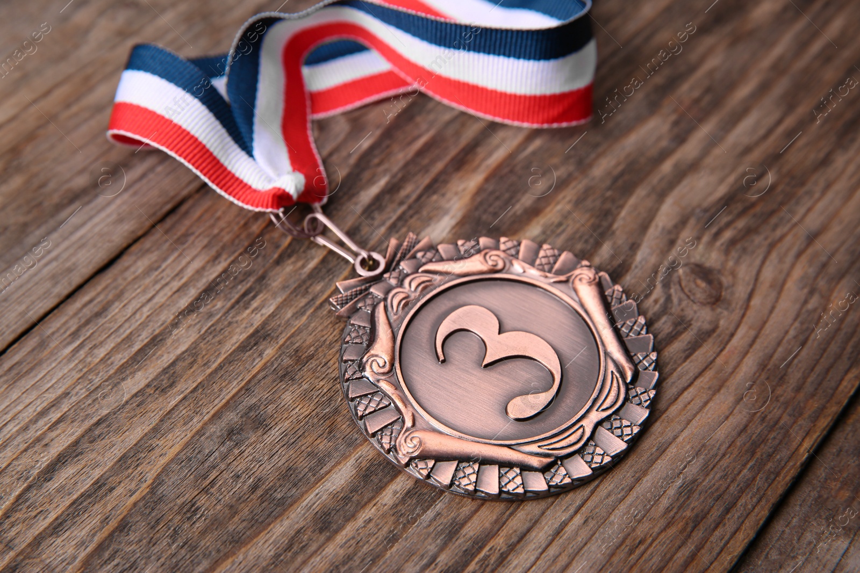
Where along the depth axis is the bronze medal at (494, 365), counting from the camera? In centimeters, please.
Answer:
about 15.7 centimeters
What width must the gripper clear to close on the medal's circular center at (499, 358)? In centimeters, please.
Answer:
about 4.0 centimeters
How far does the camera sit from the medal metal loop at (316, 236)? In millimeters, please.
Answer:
about 174 millimeters
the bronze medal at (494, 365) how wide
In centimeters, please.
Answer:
about 6.3 centimeters
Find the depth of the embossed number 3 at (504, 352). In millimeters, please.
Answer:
about 156 millimeters
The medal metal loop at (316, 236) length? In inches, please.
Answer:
about 1.1 inches
